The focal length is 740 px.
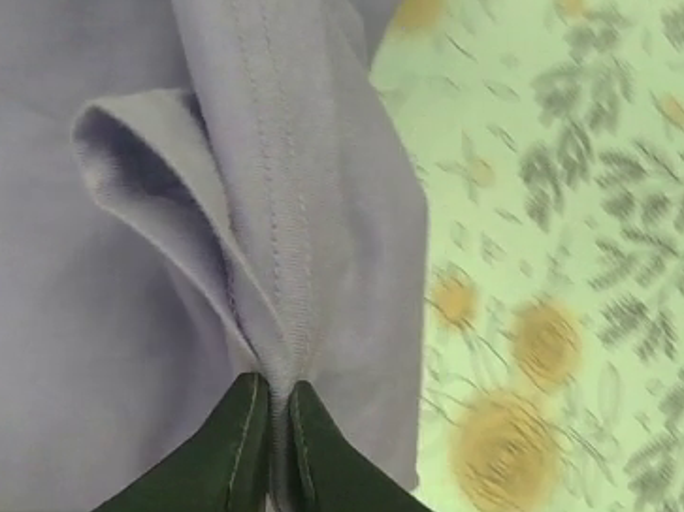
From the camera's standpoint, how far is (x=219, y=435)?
105 millimetres

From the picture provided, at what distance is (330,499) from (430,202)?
181 mm

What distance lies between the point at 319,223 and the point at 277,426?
42mm

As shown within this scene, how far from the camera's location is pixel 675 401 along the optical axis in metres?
0.276

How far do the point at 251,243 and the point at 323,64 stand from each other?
0.043m

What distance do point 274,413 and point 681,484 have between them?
190 mm

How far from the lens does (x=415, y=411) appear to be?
0.752ft

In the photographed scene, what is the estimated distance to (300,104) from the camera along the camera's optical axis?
0.511 feet

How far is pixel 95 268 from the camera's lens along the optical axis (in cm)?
20.2

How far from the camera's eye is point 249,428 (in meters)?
0.114

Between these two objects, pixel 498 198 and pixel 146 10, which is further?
pixel 498 198

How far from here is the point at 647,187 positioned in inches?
11.63

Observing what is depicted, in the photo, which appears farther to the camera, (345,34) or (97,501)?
(345,34)

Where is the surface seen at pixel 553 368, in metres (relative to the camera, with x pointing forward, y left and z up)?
(0.258, -0.072, -0.039)

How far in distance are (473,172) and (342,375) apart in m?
0.124

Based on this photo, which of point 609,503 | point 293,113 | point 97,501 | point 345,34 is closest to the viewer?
point 293,113

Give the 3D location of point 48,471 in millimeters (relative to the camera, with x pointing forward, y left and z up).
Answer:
(186, 78, -57)

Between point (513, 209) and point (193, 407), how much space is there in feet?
0.440

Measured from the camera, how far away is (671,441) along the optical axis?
27.1cm

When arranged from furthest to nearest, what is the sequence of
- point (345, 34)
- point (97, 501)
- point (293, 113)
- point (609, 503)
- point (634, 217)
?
point (634, 217) > point (609, 503) > point (345, 34) > point (97, 501) > point (293, 113)

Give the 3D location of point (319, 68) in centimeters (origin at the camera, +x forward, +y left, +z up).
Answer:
(16.1, 0.5, 4.0)

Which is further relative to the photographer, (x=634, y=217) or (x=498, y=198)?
(x=634, y=217)

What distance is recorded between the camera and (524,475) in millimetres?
244
